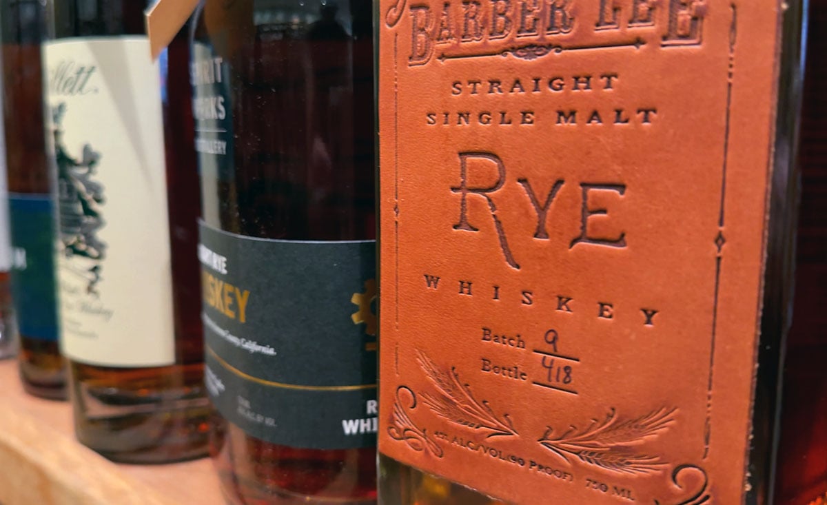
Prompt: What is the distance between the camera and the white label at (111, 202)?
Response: 37 cm.

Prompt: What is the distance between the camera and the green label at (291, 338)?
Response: 31 cm.

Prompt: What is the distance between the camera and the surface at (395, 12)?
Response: 27 cm.

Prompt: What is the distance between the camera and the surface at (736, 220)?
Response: 23 cm.

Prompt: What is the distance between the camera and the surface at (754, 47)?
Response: 23 cm.

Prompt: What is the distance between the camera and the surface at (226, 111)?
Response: 32 cm.

